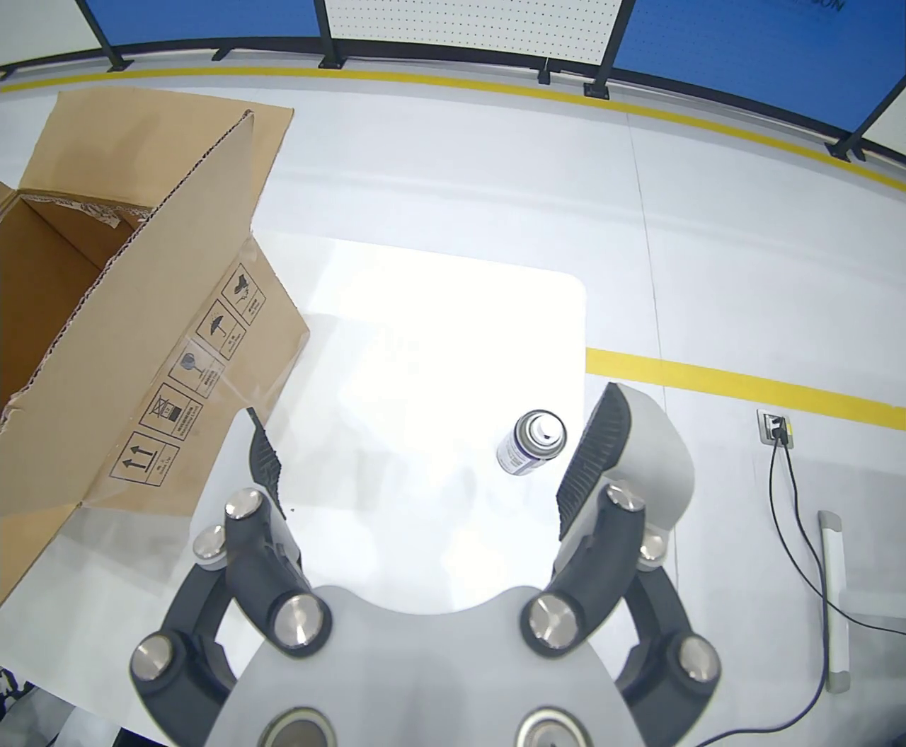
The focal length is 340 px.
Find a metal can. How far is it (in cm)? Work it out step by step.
Pixel: (536, 439)
Edge pixels: (518, 420), (542, 462)
Apparent span = √((542 - 518)² + (462 - 420)²) = 48 px
Actual span ≈ 4.0 cm
Distance = focal length · actual span / apparent span = 340 · 4.0 / 48 = 28.3 cm
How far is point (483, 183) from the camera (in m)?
1.511
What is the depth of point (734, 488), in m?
0.874
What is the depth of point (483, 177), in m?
1.532
